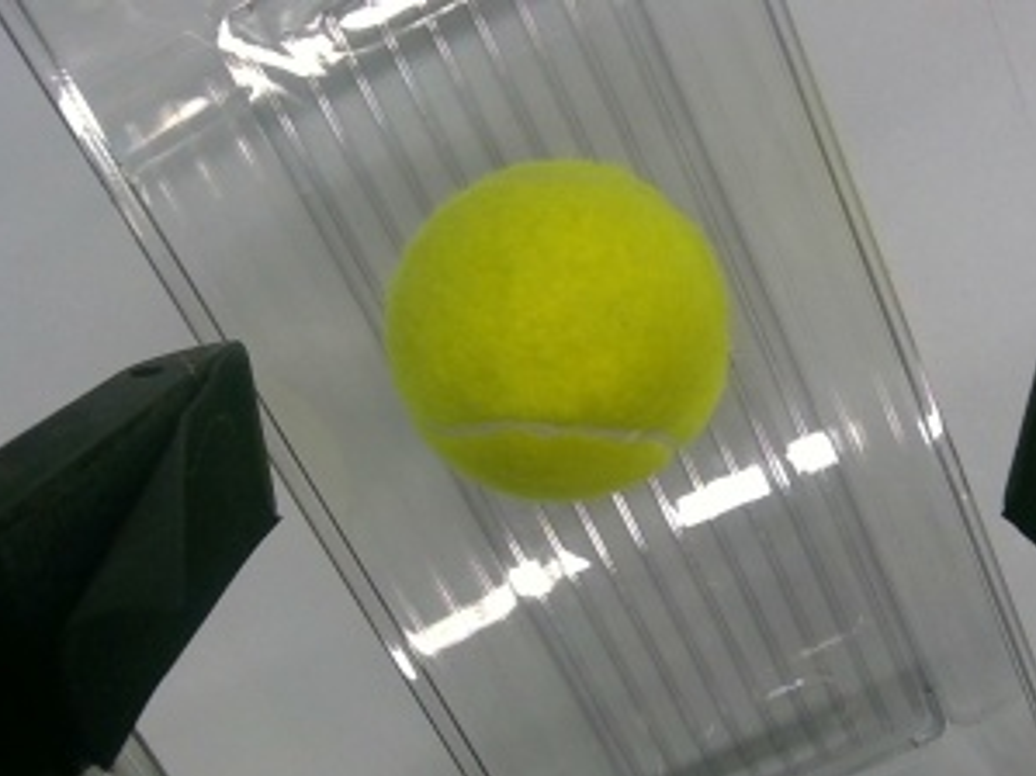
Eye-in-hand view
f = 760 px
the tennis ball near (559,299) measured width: 2.4in.
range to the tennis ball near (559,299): 4.7in.
